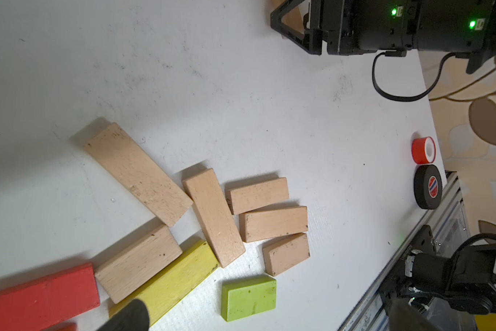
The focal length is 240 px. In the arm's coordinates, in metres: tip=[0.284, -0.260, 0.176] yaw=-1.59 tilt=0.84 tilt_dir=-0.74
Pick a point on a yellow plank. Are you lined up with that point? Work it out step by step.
Yellow plank: at (165, 290)
Spot straight below the gripper: (170, 254)
Gap right in the picture ≈ -0.003 m
Gap up in the picture ≈ -0.028 m
Picture right, in the arm's axes = (cos(yaw), sin(yaw)) = (cos(-1.59), sin(-1.59)) = (-0.019, -1.000)
Picture up, in the arm's axes = (-sin(yaw), cos(yaw)) = (1.000, -0.019)
Move = gap right · picture right + gap up · picture up = -0.003 · (-0.019, -1.000) + (-0.028) · (1.000, -0.019) = (-0.028, 0.004) m
New position = tip + move = (0.284, -0.260) + (-0.028, 0.004) = (0.256, -0.256) m
Distance to move = √((-0.028)² + 0.004²) = 0.028 m
Lined up (within 0.02 m)? 0.028 ≥ 0.02, so no
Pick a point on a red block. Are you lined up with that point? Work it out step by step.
Red block: at (14, 312)
Spot straight below the gripper: (170, 254)
Gap right in the picture ≈ -0.095 m
Gap up in the picture ≈ -0.024 m
Picture right, in the arm's axes = (cos(yaw), sin(yaw)) = (cos(-1.59), sin(-1.59)) = (-0.019, -1.000)
Picture up, in the arm's axes = (-sin(yaw), cos(yaw)) = (1.000, -0.019)
Move = gap right · picture right + gap up · picture up = -0.095 · (-0.019, -1.000) + (-0.024) · (1.000, -0.019) = (-0.022, 0.095) m
New position = tip + move = (0.284, -0.260) + (-0.022, 0.095) = (0.262, -0.165) m
Distance to move = √((-0.022)² + 0.095²) = 0.098 m
Lined up (within 0.02 m)? 0.098 ≥ 0.02, so no
